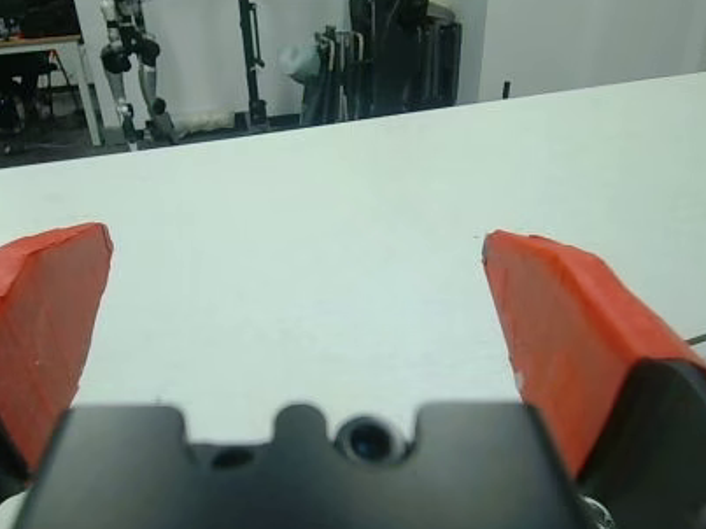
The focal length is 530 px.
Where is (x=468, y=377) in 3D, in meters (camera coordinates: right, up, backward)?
(0.053, -0.052, -0.246)

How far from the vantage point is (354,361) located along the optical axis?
25.0cm

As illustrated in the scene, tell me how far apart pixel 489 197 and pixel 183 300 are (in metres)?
0.270

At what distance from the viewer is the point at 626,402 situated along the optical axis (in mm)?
80

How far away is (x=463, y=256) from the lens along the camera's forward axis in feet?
1.152

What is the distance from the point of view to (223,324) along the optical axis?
268 millimetres

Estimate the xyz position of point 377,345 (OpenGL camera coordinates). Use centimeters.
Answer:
(1.2, -4.0, -26.2)

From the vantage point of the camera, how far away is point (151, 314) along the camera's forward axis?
272mm

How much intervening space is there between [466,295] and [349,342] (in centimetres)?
8.3

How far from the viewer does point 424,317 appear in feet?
0.940

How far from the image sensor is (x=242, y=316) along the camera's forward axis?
0.277m

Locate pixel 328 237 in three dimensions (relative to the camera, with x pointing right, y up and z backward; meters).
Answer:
(-0.017, 0.019, -0.367)

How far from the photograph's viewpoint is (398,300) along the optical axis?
0.300 metres

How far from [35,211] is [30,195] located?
0.119 feet

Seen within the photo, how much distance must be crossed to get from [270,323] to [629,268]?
0.732 feet

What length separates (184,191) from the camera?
42.5cm
